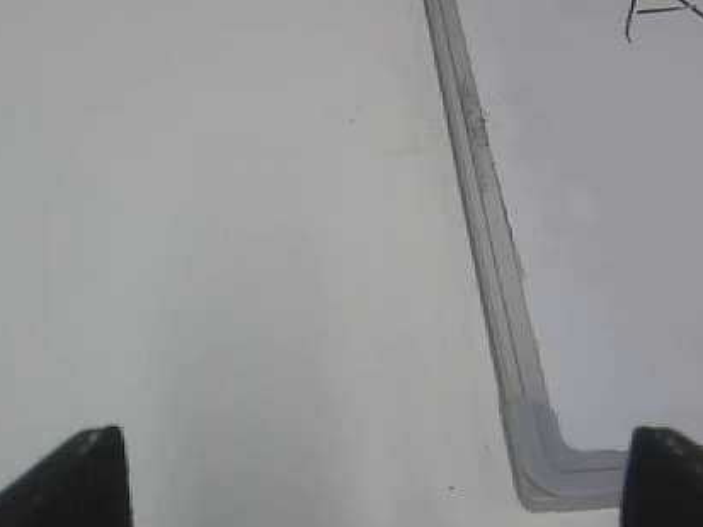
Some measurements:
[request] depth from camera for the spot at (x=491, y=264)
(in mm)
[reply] Somewhere near 423 mm.
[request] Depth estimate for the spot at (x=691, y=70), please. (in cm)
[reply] Its depth is about 49.8 cm.
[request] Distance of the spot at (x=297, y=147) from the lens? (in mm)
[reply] Approximately 494 mm.
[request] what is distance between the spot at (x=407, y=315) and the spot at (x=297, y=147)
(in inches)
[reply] It's about 5.4 in.
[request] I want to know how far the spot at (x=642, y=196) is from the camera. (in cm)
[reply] That's 44.2 cm.
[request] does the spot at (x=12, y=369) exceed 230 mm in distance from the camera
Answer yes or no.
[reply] Yes.
